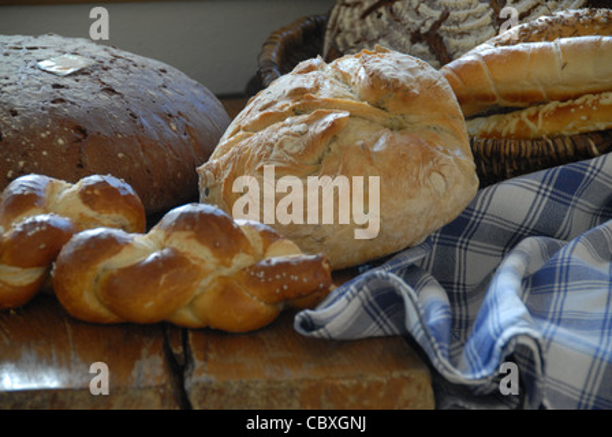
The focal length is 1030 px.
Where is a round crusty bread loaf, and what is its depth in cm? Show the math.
Position in the image: (351, 146)
Edge pixels: (198, 168), (469, 146)
Apparent size = sqrt((469 - 198)^2 + (168 - 146)^2) = 272 px
Real size: about 19.1 cm
Depth = focal length * real size / apparent size = 1030 * 19.1 / 272 = 72.3 cm
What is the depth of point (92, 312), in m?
0.634
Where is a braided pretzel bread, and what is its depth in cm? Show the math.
Position in the image: (189, 272)
Edge pixels: (52, 275), (328, 272)
Apparent size = sqrt((328 - 52)^2 + (275 - 272)^2) = 276 px
Real size: about 16.9 cm
Depth = focal length * real size / apparent size = 1030 * 16.9 / 276 = 63.1 cm
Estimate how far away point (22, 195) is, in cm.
66.6
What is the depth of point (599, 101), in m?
0.777
